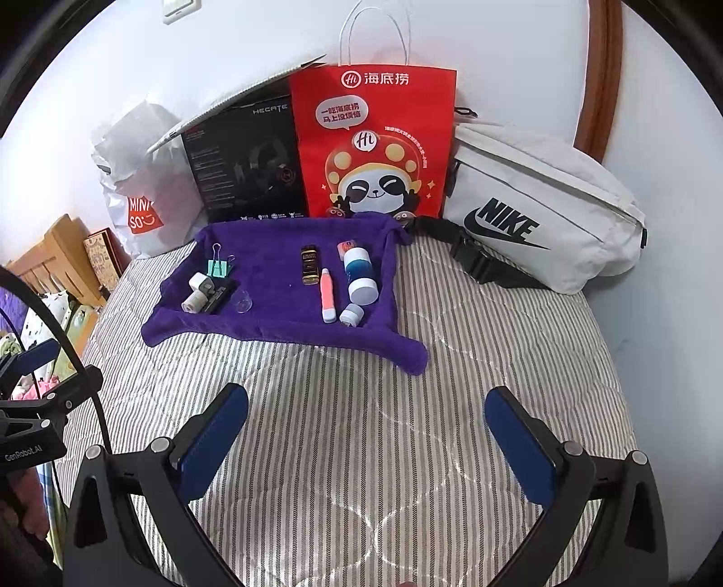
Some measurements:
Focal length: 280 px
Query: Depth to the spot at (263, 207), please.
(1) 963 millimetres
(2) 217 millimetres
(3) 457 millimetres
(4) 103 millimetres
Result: 3
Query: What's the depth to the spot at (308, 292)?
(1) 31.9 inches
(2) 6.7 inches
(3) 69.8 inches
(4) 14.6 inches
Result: 4
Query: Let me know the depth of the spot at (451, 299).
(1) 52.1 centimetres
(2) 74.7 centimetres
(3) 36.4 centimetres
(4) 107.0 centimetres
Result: 3
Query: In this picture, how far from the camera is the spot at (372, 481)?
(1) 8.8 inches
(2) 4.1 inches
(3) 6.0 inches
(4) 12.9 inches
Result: 1
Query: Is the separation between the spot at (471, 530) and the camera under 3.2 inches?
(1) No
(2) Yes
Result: 1
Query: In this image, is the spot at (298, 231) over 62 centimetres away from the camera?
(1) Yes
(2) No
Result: 2
